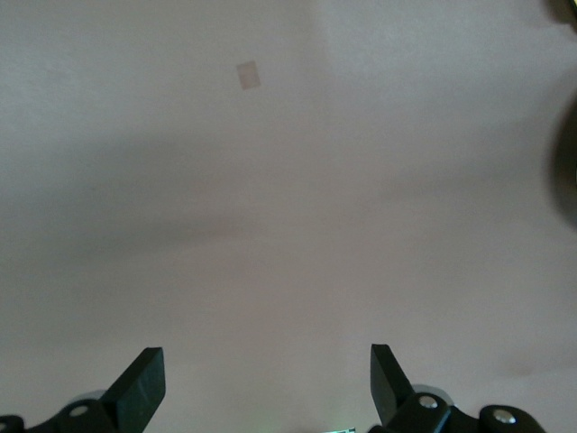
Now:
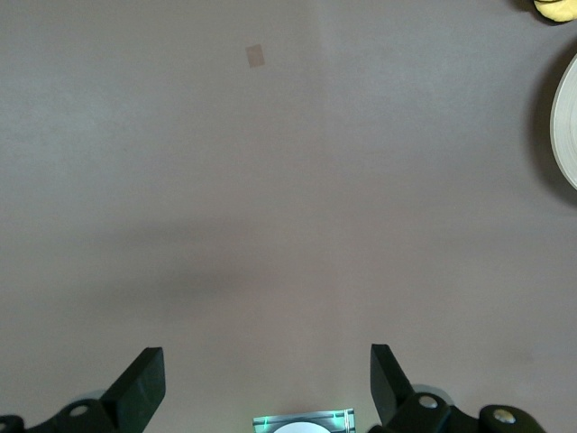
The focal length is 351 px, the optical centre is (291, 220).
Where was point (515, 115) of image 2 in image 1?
[538, 142]
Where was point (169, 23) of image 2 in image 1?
[136, 33]
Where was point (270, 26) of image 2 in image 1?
[266, 38]
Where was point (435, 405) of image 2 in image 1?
on the gripper
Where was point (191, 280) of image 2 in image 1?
[183, 323]
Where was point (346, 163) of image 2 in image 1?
[354, 197]
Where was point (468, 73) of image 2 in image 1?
[493, 95]
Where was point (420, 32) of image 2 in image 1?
[445, 48]
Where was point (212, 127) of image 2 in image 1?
[198, 161]
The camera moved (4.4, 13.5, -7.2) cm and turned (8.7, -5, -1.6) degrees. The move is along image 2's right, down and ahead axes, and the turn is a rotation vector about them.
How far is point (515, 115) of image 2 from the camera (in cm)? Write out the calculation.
Same point in image 1: (538, 142)
Lens distortion: small
With the camera's turn undone = (538, 142) rotated by (-8.7, 5, 1.6) degrees = (582, 201)
Parallax in y = 201 − 115 = 86 px
Pixels from centre = 201 − 220 = -19 px
Depth = (focal length × move down − pixels from centre × move ahead) ÷ parallax = (351 × 13.5 − (-19) × (-7.2)) ÷ 86 = (4738.5 − 136.8) ÷ 86 = 4601.7 ÷ 86 = 53.5 cm
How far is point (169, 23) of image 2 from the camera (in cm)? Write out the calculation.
Same point in image 1: (136, 33)
Lens distortion: small
With the camera's turn undone = (136, 33) rotated by (-8.7, 5, 1.6) degrees = (184, 98)
Parallax in y = 98 − 23 = 75 px
Pixels from centre = 98 − 220 = -122 px
Depth = (focal length × move down − pixels from centre × move ahead) ÷ parallax = (351 × 13.5 − (-122) × (-7.2)) ÷ 75 = (4738.5 − 878.4) ÷ 75 = 3860.1 ÷ 75 = 51.5 cm
